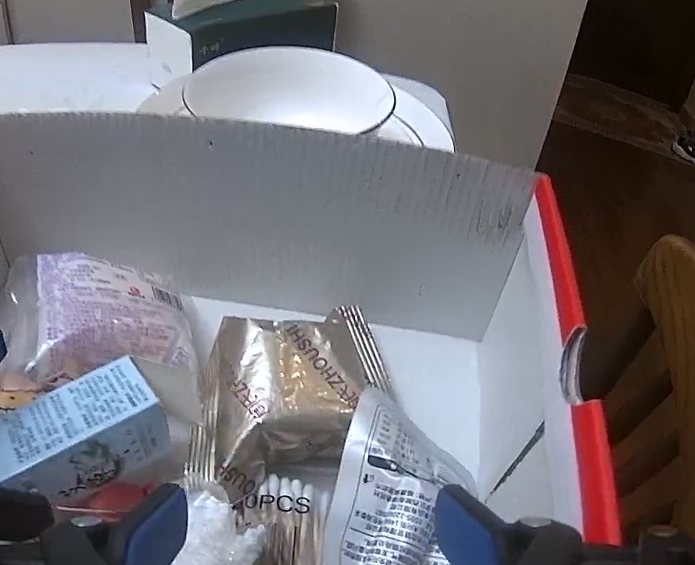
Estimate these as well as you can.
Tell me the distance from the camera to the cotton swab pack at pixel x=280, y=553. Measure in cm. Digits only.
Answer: 18.8
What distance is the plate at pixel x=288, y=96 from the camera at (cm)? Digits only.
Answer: 33.4
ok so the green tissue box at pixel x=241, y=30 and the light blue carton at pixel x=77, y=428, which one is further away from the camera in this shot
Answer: green tissue box
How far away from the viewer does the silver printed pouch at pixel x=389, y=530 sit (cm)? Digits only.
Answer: 18.9
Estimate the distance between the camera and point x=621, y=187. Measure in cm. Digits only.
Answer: 196.8
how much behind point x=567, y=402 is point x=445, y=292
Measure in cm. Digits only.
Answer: 11.9
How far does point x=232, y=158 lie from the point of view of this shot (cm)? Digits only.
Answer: 24.5
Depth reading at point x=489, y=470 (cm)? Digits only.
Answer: 23.1
